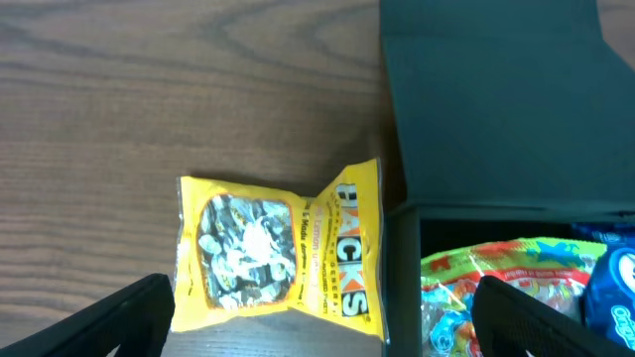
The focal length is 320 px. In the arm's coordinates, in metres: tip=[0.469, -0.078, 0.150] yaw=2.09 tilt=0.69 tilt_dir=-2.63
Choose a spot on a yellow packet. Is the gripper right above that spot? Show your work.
Yellow packet: pixel (279, 249)
Going straight down, the gripper lands at: (316, 271)
Gap right in the picture ≈ -0.026 m
Gap up in the picture ≈ 0.014 m
Picture right, in the arm's axes = (cos(yaw), sin(yaw)) = (cos(2.09), sin(2.09)) = (-0.496, 0.868)
Picture up, in the arm's axes = (-sin(yaw), cos(yaw)) = (-0.868, -0.496)
Move = gap right × picture right + gap up × picture up = -0.026 × (-0.496, 0.868) + 0.014 × (-0.868, -0.496) = (0.001, -0.030) m
Goal = tip + move = (0.469, -0.078) + (0.001, -0.030) = (0.470, -0.108) m
Length of the move = √(0.001² + (-0.030)²) = 0.030 m
Lined up (within 0.02 m)? 0.030 ≥ 0.02, so no
